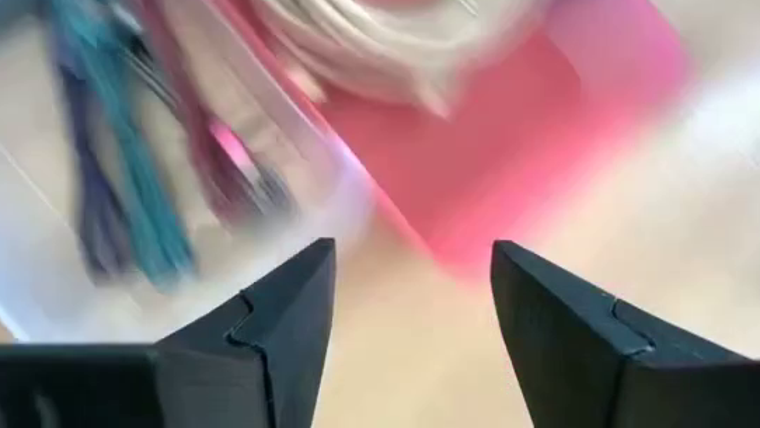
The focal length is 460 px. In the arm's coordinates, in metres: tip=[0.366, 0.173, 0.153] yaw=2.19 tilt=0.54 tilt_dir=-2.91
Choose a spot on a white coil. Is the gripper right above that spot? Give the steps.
White coil: at (386, 47)
Where the gripper would land: (329, 252)
Error right in the image: about 0.022 m
Error up in the image: about 0.103 m
Image right, in the arm's axes = (cos(yaw), sin(yaw)) = (cos(2.19), sin(2.19)) = (-0.580, 0.814)
Image up, in the arm's axes = (-sin(yaw), cos(yaw)) = (-0.814, -0.580)
Move = error right * image right + error up * image up = 0.022 * (-0.580, 0.814) + 0.103 * (-0.814, -0.580) = (-0.097, -0.042) m
Goal = tip + move = (0.366, 0.173) + (-0.097, -0.042) = (0.269, 0.131) m
Distance to move = sqrt((-0.097)^2 + (-0.042)^2) = 0.106 m
Lined up (within 0.02 m)? 0.106 >= 0.02, so no
